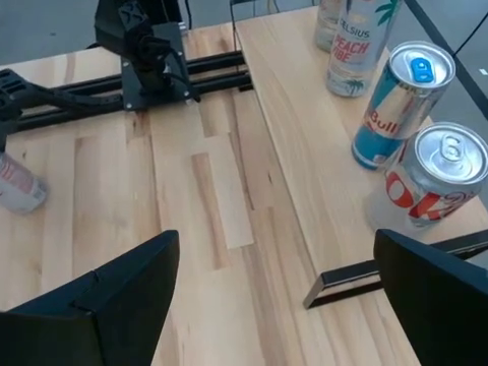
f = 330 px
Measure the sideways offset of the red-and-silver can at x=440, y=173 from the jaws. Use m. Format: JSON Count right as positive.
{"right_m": 0.129}

